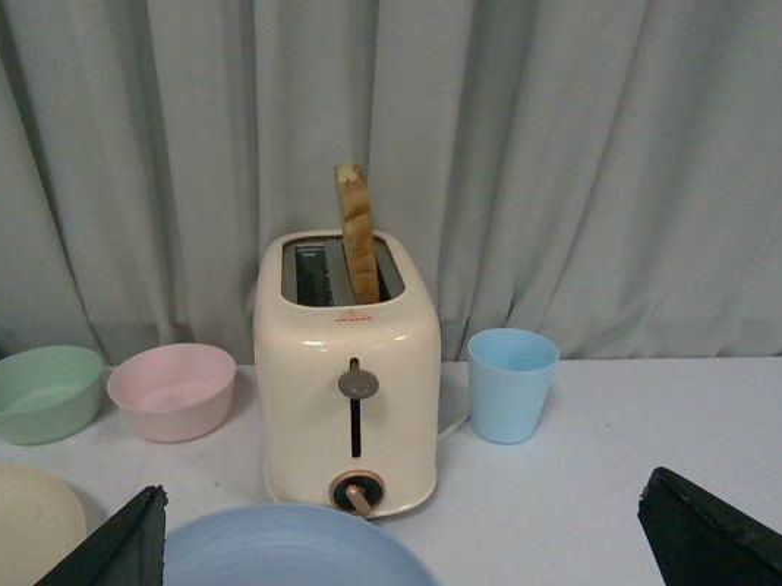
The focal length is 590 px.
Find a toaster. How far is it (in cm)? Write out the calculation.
Location: (347, 369)
Edges: (257, 373), (438, 373)
Size in pixels = 438 - 257 = 181 px
Real size ≈ 12.0 cm
Depth = focal length · real size / size in pixels = 590 · 12.0 / 181 = 39.1 cm
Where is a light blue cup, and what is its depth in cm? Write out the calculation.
Location: (500, 391)
Edges: (513, 328), (513, 443)
Size in pixels = 443 - 328 = 115 px
Real size ≈ 10.3 cm
Depth = focal length · real size / size in pixels = 590 · 10.3 / 115 = 52.8 cm
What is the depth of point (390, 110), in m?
0.456
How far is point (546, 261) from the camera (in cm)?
54.6
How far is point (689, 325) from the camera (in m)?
0.605
